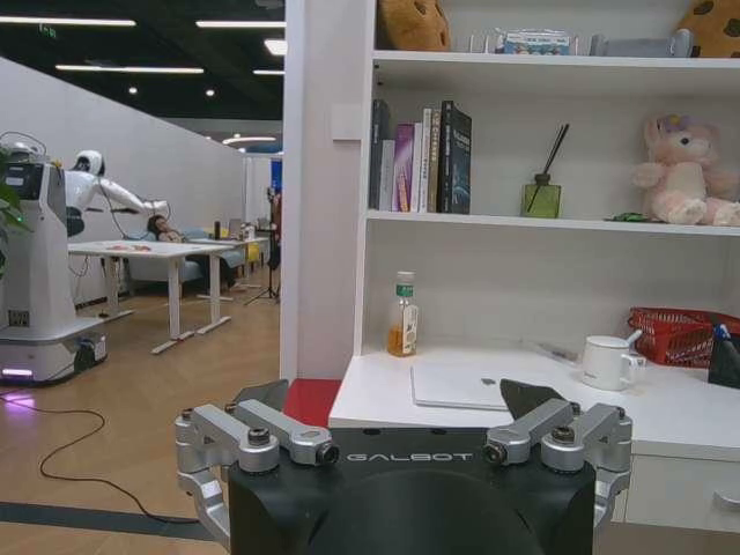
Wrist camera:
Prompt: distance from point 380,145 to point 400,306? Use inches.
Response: distance from point 380,145 to point 400,306 is roughly 14.7 inches

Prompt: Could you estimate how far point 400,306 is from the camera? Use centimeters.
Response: Point 400,306 sits 105.4 centimeters from the camera.

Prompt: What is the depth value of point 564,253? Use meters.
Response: The camera sees point 564,253 at a depth of 1.204 meters.

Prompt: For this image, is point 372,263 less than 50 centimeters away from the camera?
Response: no

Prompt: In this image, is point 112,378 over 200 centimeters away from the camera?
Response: yes

